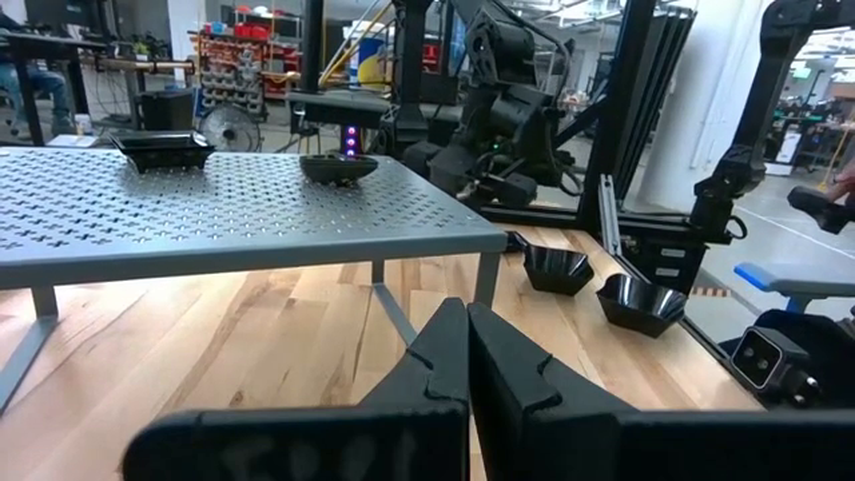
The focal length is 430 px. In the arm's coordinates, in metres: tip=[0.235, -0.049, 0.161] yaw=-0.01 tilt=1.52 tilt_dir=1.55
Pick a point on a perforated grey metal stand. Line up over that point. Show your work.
Perforated grey metal stand: pixel (102, 225)
Where the gripper would land: below the picture
Error right in the picture ≈ -0.177 m
Error up in the picture ≈ 0.114 m
Picture right, in the arm's axes = (cos(yaw), sin(yaw)) = (cos(-0.01), sin(-0.01)) = (1.000, -0.010)
Picture up, in the arm's axes = (-sin(yaw), cos(yaw)) = (0.010, 1.000)
Move = error right × picture right + error up × picture up = -0.177 × (1.000, -0.010) + 0.114 × (0.010, 1.000) = (-0.176, 0.116) m
Target = tip + move = (0.235, -0.049) + (-0.176, 0.116) = (0.059, 0.067) m
Length of the move = √((-0.176)² + 0.116²) = 0.211 m
Lined up before moving (within 0.02 m)? 0.211 ≥ 0.02, so no
